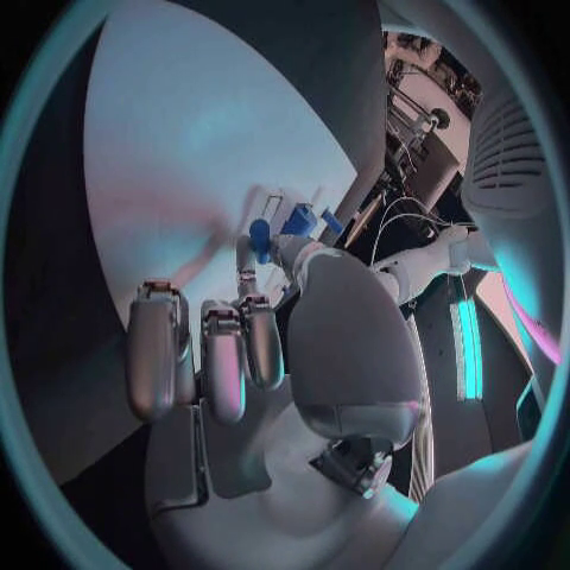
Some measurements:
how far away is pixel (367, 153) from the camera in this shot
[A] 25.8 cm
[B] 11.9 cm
[A]
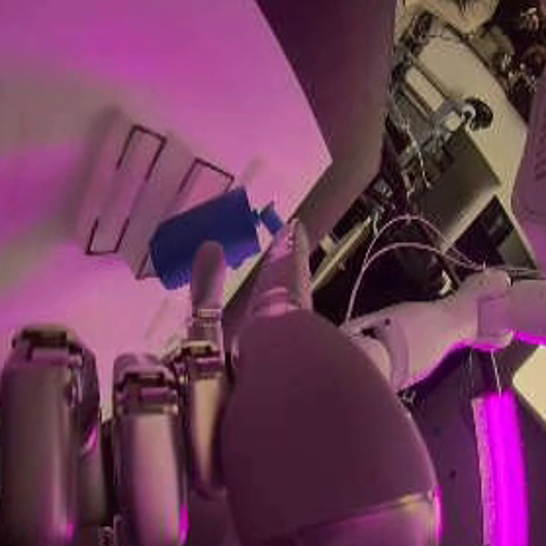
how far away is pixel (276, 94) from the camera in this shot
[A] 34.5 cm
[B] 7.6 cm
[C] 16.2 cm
[C]
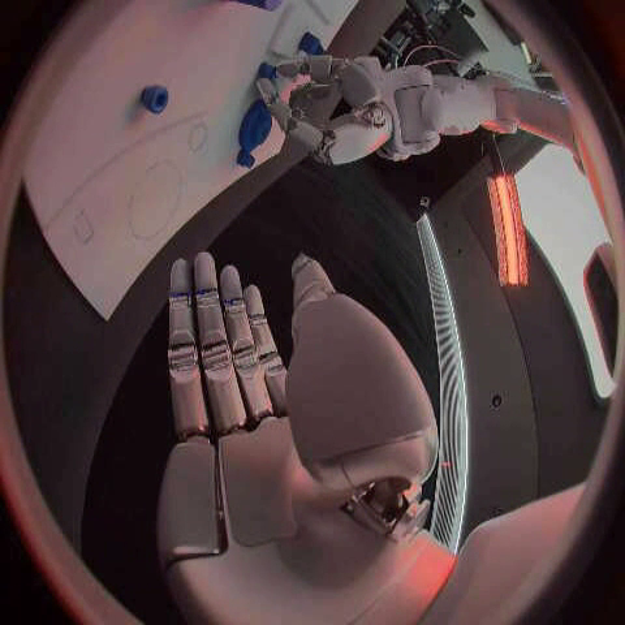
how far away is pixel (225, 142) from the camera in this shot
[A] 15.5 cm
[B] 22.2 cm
[A]
